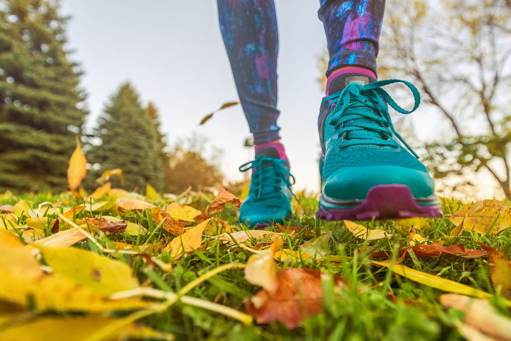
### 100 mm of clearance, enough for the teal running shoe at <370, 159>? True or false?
True

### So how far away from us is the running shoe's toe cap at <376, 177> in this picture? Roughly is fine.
Approximately 285 mm

